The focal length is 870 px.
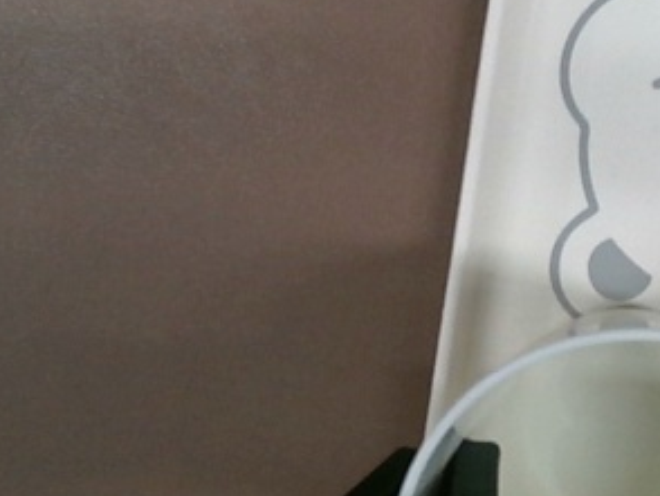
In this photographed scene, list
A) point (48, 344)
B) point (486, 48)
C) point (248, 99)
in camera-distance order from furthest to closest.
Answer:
point (48, 344) > point (248, 99) > point (486, 48)

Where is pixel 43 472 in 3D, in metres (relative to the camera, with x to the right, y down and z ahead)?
(-0.070, 0.056, 0.238)

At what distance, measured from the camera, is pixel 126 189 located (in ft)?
0.718

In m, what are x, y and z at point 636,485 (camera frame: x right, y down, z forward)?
(0.074, 0.058, 0.204)

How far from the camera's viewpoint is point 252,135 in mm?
210

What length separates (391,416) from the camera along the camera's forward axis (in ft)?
0.710

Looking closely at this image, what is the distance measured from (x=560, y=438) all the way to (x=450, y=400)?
0.092ft

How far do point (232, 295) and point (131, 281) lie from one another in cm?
2.5

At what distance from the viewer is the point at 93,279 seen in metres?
0.225

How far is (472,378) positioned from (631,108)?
75 mm

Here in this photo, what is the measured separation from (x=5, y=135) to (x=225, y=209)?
0.182ft

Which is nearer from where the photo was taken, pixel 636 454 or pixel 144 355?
pixel 636 454

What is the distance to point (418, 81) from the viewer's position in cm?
19.9

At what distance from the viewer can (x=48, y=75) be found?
217 millimetres

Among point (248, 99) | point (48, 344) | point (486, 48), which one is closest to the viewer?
point (486, 48)

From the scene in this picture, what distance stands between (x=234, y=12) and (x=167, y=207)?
49 mm

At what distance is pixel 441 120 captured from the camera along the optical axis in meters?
0.200

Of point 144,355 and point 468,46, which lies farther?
point 144,355

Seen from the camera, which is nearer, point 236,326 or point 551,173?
point 551,173

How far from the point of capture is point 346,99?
20.4cm

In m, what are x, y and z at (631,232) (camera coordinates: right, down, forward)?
(0.070, -0.003, 0.195)

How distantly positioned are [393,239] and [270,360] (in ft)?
0.141

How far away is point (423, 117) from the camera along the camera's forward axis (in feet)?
0.659
